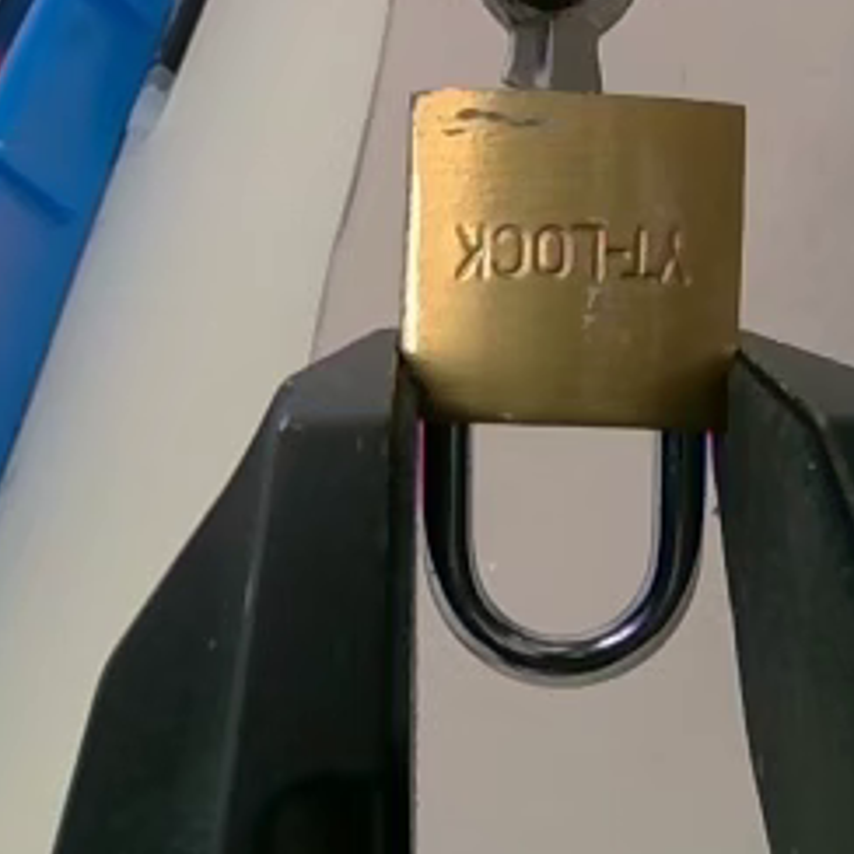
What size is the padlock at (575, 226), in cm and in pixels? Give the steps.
True span ~ 2.4 cm
Opposite edges: (567, 426), (581, 97)
Span in pixels = sqrt((581 - 567)**2 + (426 - 97)**2) = 329 px
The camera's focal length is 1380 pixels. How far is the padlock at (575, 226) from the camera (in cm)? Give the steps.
Distance from the camera = focal length * true span / span in pixels = 1380 * 2.4 / 329 = 10.1 cm
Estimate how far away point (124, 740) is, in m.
0.068
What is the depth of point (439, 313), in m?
0.101
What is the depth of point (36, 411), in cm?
48.1
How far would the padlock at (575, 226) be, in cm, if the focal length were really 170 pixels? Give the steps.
Distance from the camera = focal length * true span / span in pixels = 170 * 2.4 / 329 = 1.2 cm
